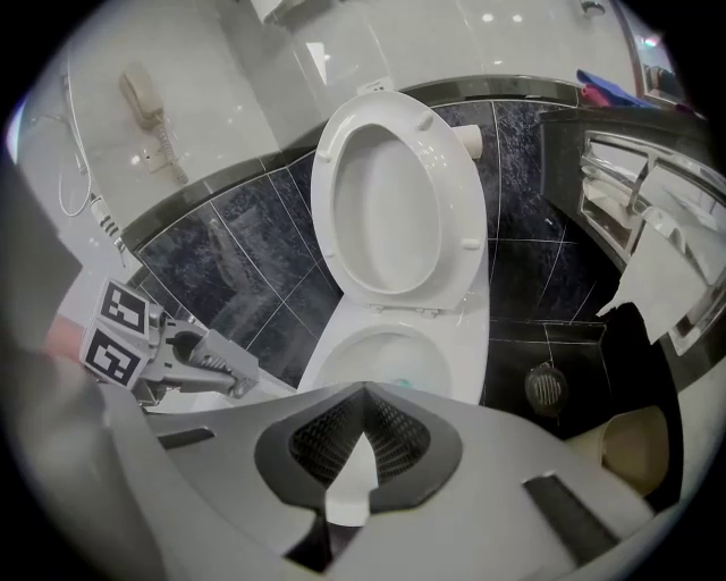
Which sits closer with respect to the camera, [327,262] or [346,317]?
[327,262]

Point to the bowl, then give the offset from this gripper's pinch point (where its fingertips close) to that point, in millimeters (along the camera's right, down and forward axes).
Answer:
(386, 354), offset (74, 130, 388)

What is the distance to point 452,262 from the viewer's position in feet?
0.918

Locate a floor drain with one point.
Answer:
(547,388)

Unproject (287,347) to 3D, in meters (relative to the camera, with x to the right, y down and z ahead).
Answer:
(-0.295, 0.210, 0.613)

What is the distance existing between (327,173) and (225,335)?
0.503 meters

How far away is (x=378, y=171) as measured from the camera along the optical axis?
0.291 meters

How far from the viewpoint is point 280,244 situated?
0.566 metres

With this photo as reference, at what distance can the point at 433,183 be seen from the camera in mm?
221

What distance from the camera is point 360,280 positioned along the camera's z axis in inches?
14.69

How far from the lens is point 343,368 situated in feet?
1.443

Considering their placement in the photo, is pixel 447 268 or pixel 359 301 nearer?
pixel 447 268

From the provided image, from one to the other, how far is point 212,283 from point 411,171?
539mm

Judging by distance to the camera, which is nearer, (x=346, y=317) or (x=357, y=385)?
(x=357, y=385)

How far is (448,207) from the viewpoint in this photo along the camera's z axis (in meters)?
0.232

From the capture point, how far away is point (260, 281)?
0.508m

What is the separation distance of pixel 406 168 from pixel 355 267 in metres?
0.225

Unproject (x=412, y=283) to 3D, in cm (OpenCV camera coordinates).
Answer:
(10.5, -2.2, 36.3)

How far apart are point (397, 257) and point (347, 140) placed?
25.2cm
